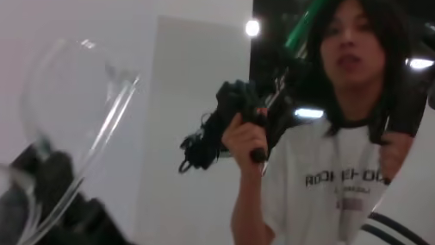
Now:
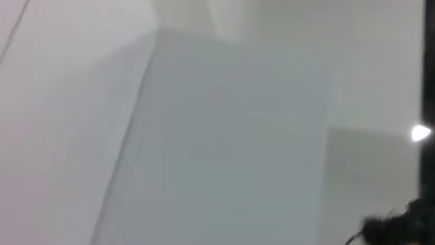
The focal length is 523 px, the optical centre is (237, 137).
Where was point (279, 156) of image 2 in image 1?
[103, 48]
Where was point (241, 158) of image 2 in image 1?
[57, 50]
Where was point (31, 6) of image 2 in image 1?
out of view
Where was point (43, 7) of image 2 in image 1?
out of view
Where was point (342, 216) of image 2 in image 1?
[179, 111]
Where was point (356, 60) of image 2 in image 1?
out of view
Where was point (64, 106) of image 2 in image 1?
out of view
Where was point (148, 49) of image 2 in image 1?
out of view
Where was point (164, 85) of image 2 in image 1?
out of view
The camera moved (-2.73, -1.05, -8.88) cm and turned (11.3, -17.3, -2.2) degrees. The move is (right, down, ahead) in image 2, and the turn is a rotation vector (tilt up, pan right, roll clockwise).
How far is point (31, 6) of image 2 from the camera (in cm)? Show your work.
Match in image 1: out of view, so can't triangulate
Depth by eye: about 67.4 cm
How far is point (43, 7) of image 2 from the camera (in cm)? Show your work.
Match in image 1: out of view, so can't triangulate
Depth by eye: about 70.2 cm
